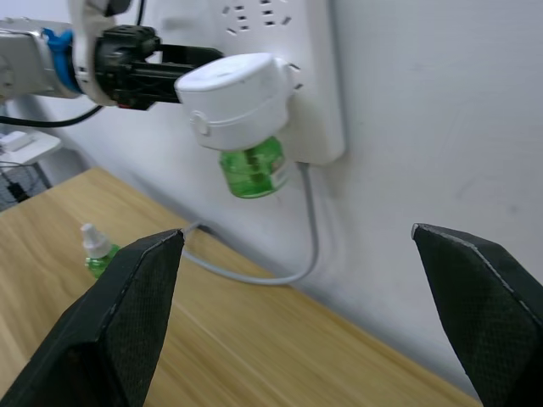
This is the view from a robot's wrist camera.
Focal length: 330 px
* **lens-to-point at (124, 29) distance:** 9.6in
* **the point at (368, 209) z-depth:** 10.7in
* **farther one between the point at (509, 264) and the point at (153, 99):** The point at (153, 99)
* **the point at (378, 298) vs the point at (71, 165) farther:** The point at (71, 165)
* **the point at (35, 91) camera distance:** 10.3in
* **direct distance the point at (153, 99)–the point at (35, 91):** 4.0in
* **Distance (the point at (368, 209), the point at (71, 165)):** 32.4in
